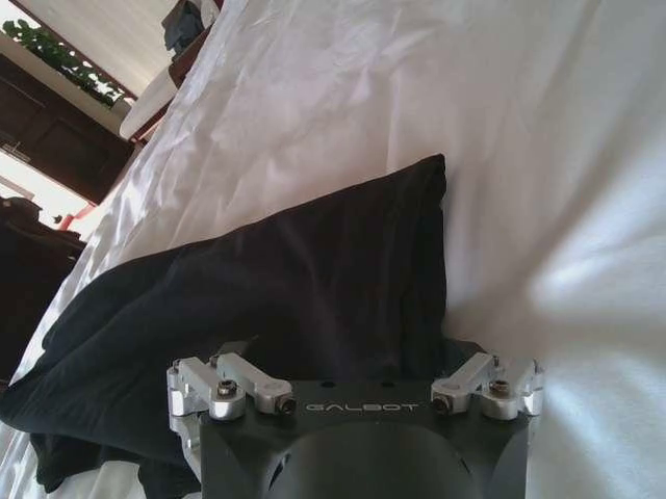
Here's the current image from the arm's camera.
further back: the point at (561,414) or the point at (567,69):
point at (567,69)
further back: the point at (528,16) or the point at (236,202):
point at (236,202)
further back: the point at (76,395) or the point at (73,315):
point at (73,315)
the point at (467,156) distance from lens (centimetres):
22.7
point-to-point distance the point at (561,414)–the point at (467,156) (centimetres):
14.1
point-to-point distance the point at (76,395)–the point at (528,16) (centimetres):
43.2
the point at (73,315) → the point at (236,202) length (centimetres):
21.6
